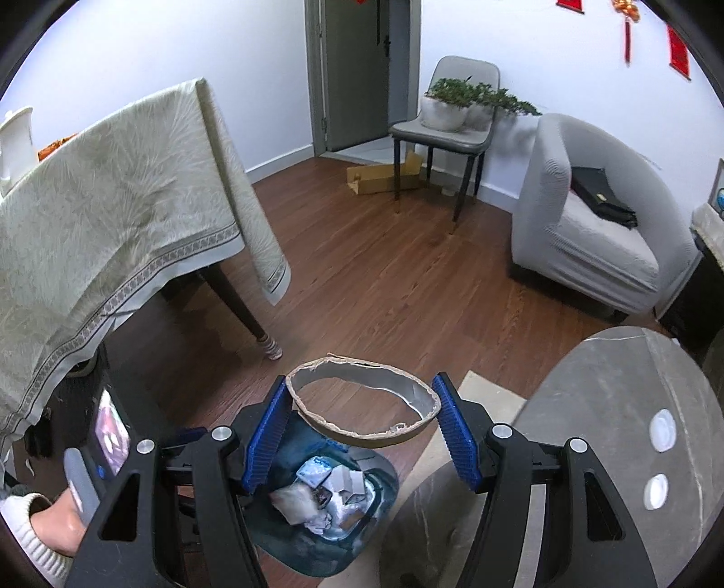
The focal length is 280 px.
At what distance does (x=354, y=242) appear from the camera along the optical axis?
115.3 cm

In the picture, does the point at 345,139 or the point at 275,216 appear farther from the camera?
the point at 345,139

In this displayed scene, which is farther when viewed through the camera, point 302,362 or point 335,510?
point 302,362

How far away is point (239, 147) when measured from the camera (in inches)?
57.27

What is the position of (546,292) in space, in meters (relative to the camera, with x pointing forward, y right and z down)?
(0.942, 0.748, -0.048)

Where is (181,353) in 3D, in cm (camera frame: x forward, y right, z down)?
(78.7, -60.8, 16.5)

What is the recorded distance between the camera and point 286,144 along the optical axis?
1.728m

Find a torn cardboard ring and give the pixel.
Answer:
(362, 437)

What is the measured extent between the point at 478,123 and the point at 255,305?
4.193 feet

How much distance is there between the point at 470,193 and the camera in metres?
1.439

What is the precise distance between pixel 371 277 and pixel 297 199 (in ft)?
2.520

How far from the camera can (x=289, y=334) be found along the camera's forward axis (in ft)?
2.771

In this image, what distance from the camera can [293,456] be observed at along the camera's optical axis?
54.0cm

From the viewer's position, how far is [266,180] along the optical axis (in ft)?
5.552

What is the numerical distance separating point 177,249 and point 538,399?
18.56 inches

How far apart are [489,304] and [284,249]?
84.7 centimetres

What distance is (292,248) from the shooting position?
3.739 feet

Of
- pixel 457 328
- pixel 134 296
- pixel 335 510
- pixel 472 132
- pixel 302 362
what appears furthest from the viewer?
pixel 472 132
